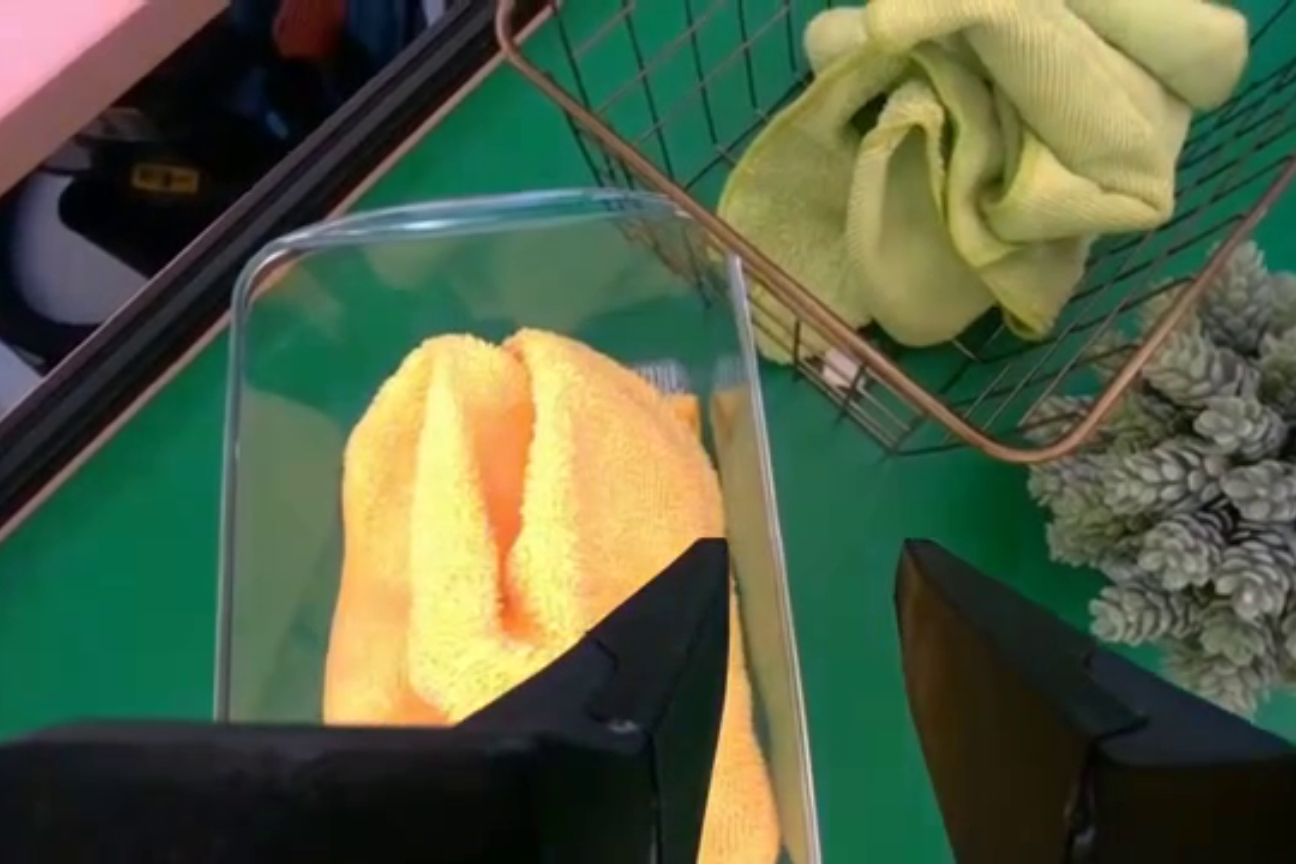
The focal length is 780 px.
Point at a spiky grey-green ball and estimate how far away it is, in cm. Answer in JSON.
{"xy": [1266, 500], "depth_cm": 21.3}
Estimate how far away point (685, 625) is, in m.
0.076
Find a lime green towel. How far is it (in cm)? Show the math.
Location: (930, 207)
Edges: (733, 172), (1172, 172)
Apparent span = 1172 - 733 = 439 px
True span ~ 16.8 cm
Distance = focal length * true span / apparent span = 780 * 16.8 / 439 = 29.8 cm
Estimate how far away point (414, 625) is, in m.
0.207
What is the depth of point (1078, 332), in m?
0.357
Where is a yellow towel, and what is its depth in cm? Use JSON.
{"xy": [534, 481], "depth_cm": 22.6}
